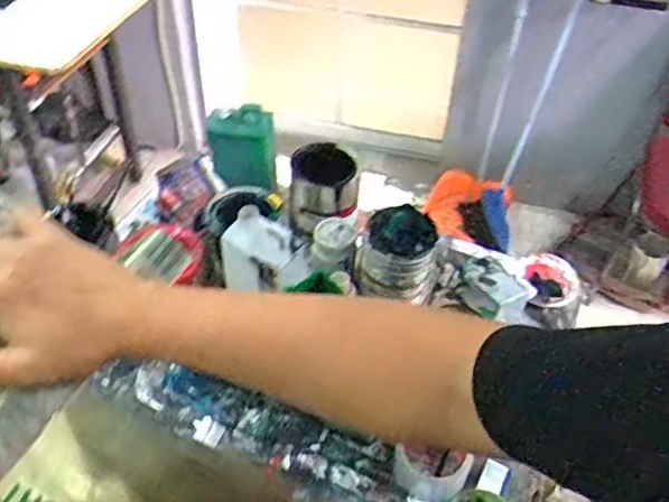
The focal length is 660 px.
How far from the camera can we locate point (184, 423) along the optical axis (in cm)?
86.4

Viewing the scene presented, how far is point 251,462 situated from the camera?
822 millimetres

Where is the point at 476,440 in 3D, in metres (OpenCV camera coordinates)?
(0.090, 0.121, 0.419)

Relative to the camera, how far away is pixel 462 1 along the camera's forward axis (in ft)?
7.33

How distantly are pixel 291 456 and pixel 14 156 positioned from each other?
5.376 ft

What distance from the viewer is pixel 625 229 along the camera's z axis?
2.27 m

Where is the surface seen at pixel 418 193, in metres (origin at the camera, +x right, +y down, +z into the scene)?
(0.315, -0.216, 2.469)

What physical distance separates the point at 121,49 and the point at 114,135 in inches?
11.44

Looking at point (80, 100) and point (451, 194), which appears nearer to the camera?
point (80, 100)

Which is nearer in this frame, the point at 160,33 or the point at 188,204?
the point at 188,204

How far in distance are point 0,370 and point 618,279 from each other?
6.824 feet

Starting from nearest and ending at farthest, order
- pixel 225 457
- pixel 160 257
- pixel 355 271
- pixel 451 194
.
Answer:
1. pixel 160 257
2. pixel 225 457
3. pixel 355 271
4. pixel 451 194

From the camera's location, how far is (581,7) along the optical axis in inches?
79.20

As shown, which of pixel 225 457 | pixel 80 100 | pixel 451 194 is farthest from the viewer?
pixel 451 194

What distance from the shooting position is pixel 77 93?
2153 millimetres

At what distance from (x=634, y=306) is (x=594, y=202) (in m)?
0.61

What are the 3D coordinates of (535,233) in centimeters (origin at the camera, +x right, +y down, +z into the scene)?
(72.7, -6.3, 238.8)

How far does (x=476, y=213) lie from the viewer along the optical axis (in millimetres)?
2390

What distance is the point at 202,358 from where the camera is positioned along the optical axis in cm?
44.8

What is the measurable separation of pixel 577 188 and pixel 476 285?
1.75 metres

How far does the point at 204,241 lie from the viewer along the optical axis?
884 millimetres

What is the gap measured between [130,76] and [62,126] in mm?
284

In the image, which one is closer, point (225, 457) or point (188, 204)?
point (225, 457)
